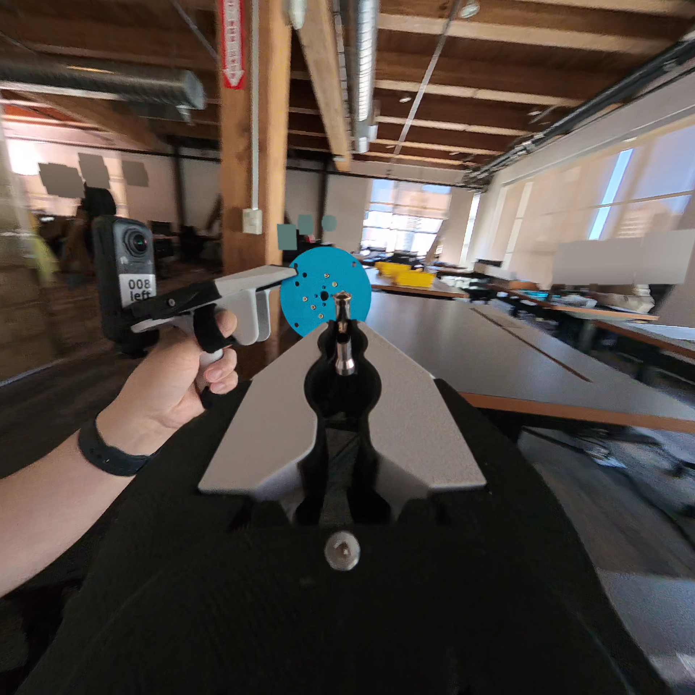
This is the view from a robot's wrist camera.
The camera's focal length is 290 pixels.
Operator: Between pixel (x=331, y=128) and pixel (x=441, y=79), what's the distance in meters? Roughly is fine.
Robot: 1.8
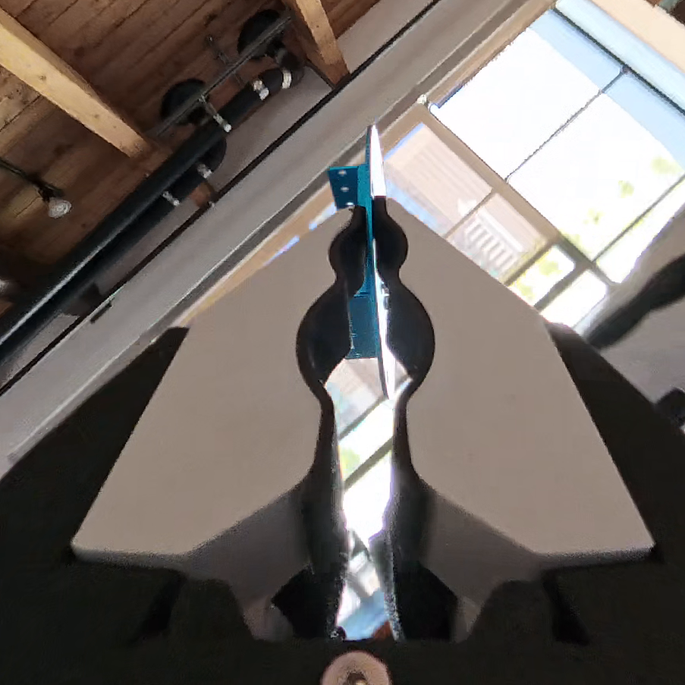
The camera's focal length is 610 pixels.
Operator: Between pixel (x=142, y=394) and pixel (x=406, y=101), what's the distance in meters? Roughly is fine.
Robot: 4.2
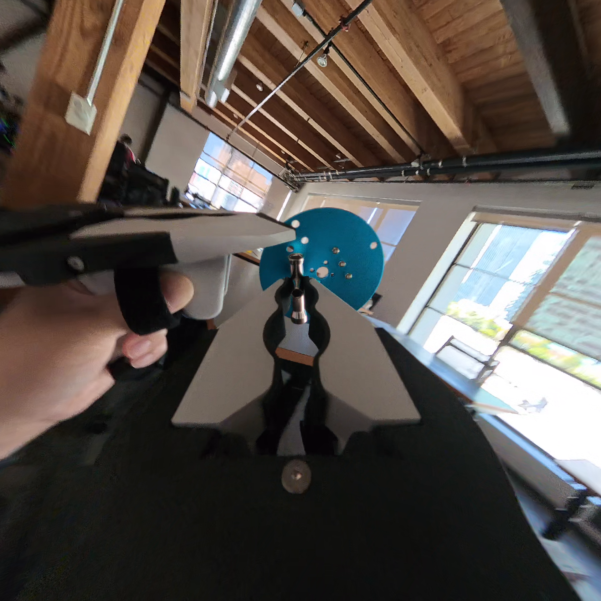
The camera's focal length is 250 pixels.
Operator: Between pixel (x=321, y=26) and pixel (x=349, y=97), what's the distance in meters? Roughly is fine.
Robot: 1.0
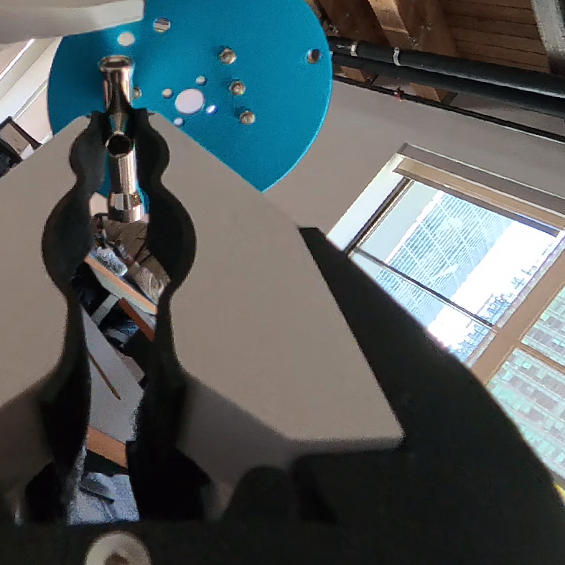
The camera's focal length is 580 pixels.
Operator: Between pixel (x=237, y=81) and pixel (x=128, y=446), what's the distance in meters? Roughly is fine.
Robot: 0.8
